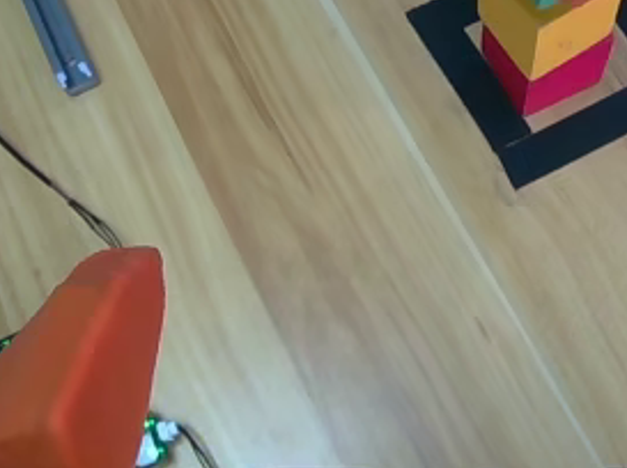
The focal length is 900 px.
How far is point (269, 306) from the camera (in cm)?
38.4
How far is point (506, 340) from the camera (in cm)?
37.4
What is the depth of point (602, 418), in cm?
36.2
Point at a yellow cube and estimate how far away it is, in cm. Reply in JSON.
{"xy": [543, 40], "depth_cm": 33.9}
